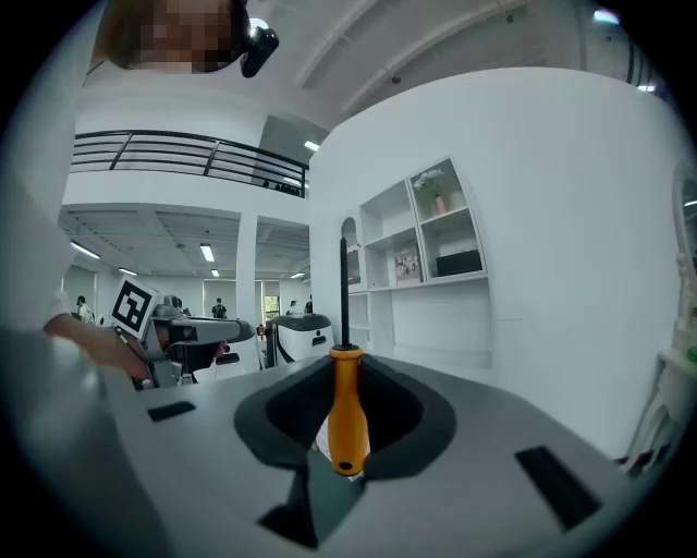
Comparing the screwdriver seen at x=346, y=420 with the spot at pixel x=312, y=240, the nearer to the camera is the screwdriver seen at x=346, y=420.
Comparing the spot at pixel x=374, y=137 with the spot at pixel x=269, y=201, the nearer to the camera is the spot at pixel x=374, y=137.
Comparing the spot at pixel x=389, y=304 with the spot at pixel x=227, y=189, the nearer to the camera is the spot at pixel x=389, y=304.
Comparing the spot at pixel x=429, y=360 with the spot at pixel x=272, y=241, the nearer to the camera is the spot at pixel x=429, y=360.
